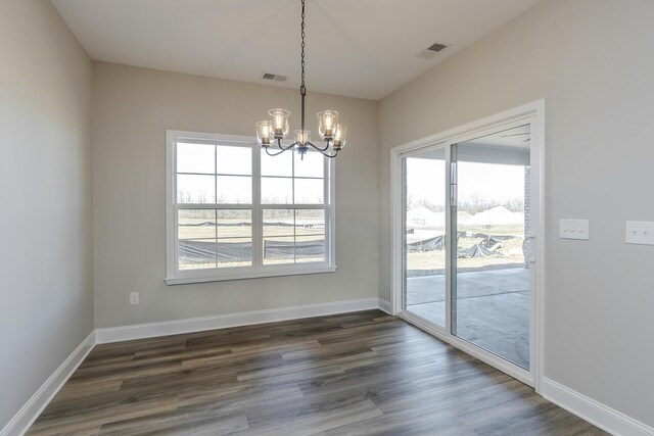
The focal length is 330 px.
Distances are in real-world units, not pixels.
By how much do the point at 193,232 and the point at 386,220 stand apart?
7.87 feet

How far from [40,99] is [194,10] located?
49.7 inches

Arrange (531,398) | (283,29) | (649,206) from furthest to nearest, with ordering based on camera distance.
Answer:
1. (283,29)
2. (531,398)
3. (649,206)

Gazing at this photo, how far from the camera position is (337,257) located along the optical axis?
439cm

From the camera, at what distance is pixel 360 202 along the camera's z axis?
4.51m

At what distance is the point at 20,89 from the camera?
6.63ft

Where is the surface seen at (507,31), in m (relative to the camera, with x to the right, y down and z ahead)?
(1.46, -1.52, 2.70)

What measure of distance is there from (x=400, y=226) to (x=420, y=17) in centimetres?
233

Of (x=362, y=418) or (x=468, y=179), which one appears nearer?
(x=362, y=418)

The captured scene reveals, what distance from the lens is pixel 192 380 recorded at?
2.67 metres

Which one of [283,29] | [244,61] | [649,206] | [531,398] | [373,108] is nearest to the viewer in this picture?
[649,206]

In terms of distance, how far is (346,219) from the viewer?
444 cm

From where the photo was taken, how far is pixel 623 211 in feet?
6.49

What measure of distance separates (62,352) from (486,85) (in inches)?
163

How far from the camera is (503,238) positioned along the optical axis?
2900 mm

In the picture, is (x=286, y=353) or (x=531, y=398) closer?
(x=531, y=398)

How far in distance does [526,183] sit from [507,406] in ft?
5.43

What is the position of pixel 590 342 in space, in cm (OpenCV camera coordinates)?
(170, 81, 215)

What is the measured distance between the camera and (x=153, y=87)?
357 centimetres

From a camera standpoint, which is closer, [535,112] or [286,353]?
[535,112]

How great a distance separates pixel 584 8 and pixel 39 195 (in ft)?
12.5

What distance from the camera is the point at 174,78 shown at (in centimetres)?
364

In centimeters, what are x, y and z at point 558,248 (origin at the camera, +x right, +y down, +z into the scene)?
(162, 21, 234)
